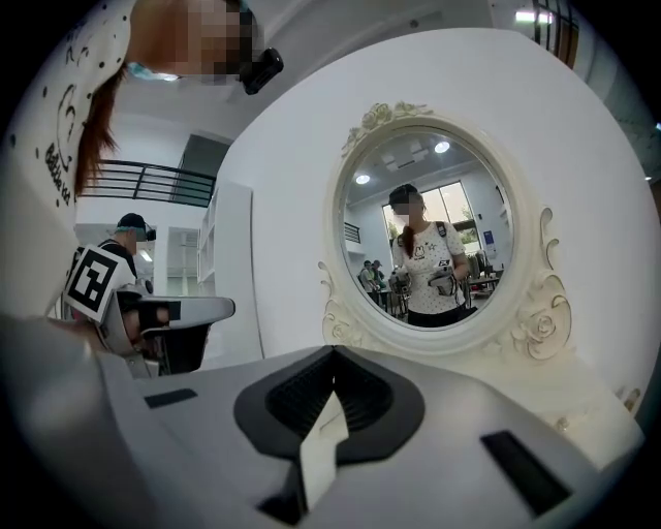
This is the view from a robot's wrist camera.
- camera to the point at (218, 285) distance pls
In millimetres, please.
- about 802 millimetres
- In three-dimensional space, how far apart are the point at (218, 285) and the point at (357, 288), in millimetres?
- about 834 millimetres
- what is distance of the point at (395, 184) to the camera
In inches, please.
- about 15.6 inches
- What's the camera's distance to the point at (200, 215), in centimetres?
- about 234.6 centimetres
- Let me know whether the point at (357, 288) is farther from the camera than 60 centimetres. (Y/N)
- N
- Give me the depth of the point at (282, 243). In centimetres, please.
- about 74.0 centimetres
